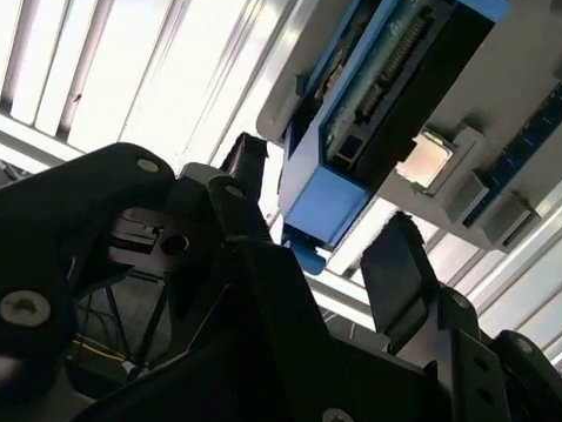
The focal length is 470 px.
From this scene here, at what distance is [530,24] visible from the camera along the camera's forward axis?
27.4 centimetres

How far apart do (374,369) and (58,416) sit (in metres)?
0.05

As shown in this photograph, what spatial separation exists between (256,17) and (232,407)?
0.27 m

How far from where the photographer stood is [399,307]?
0.13m

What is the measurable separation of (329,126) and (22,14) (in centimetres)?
23.1

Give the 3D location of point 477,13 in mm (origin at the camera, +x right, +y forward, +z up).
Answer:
(59, 138, 59)

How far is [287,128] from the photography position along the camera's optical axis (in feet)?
0.90

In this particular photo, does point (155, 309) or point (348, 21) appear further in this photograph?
point (155, 309)

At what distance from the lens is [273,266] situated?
0.289 ft

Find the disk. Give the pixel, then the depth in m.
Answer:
(407, 59), 0.147 m

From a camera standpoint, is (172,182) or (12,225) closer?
(12,225)

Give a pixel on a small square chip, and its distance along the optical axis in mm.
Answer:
[430, 159], 308 mm

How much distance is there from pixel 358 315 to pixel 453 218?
5.10 inches

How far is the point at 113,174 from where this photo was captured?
96 millimetres

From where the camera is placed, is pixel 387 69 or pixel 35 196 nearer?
pixel 35 196

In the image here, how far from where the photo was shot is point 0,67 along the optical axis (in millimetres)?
312

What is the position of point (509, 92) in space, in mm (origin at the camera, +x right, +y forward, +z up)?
(146, 294, 76)

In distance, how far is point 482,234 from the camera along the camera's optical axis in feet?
1.14

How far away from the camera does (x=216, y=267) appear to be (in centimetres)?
9.6
